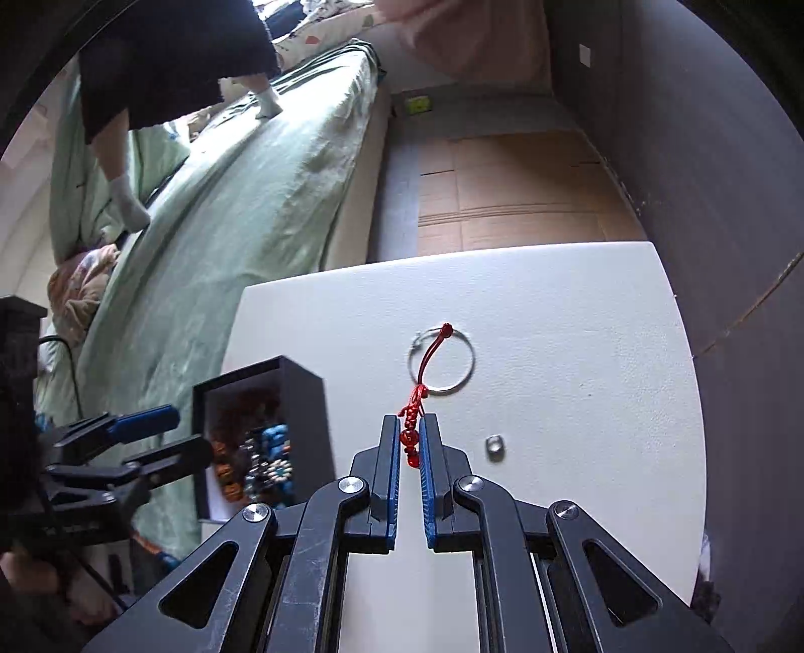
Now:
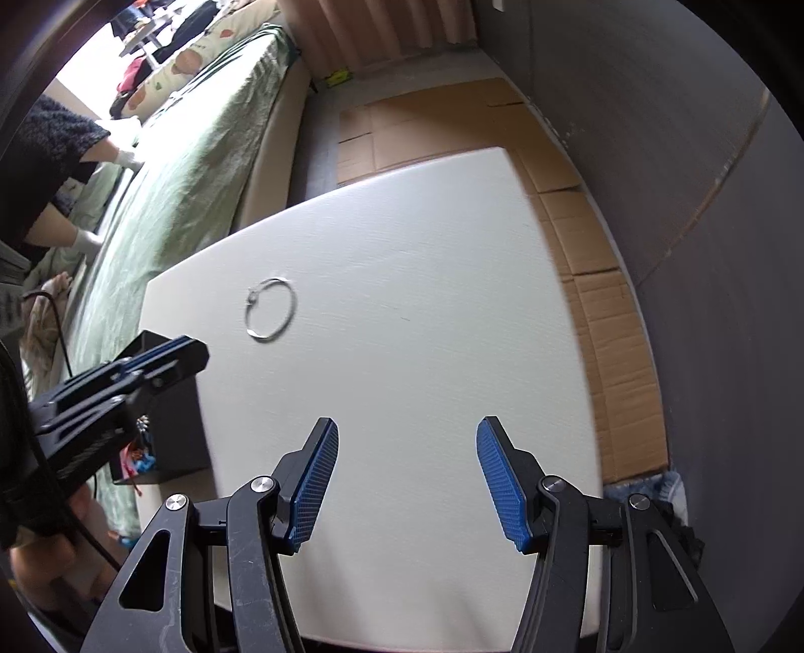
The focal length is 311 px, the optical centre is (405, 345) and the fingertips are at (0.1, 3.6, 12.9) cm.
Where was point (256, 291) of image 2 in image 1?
[422, 337]
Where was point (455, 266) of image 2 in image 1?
[627, 353]
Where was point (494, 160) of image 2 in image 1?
[647, 254]
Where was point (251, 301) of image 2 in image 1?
[415, 345]
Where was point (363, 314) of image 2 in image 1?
[549, 385]
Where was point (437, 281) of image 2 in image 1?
[614, 365]
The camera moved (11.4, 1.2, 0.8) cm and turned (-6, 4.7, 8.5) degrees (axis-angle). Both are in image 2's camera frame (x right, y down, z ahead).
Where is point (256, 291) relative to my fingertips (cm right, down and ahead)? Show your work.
Match in image 1: (422, 337)
Lens distortion: too large to triangulate
Depth ≈ 23.4 cm
Right of the camera ≈ -12.4 cm
Down from the camera ≈ -4.5 cm
From the fingertips = (right, down, depth) - fingertips = (-12.4, -4.5, 23.4) - (0.1, 3.6, 12.9) = (-12.5, -8.1, 10.5) cm
Between the fingers? no
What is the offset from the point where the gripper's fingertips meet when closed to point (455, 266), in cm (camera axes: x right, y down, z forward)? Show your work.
Match in image 1: (627, 353)
Lens distortion: too large to triangulate
Depth ≈ 19.0 cm
Right of the camera ≈ 3.1 cm
Down from the camera ≈ -5.0 cm
From the fingertips = (right, down, depth) - fingertips = (3.1, -5.0, 19.0) - (0.1, 3.6, 12.9) = (3.0, -8.6, 6.1) cm
Between the fingers? no
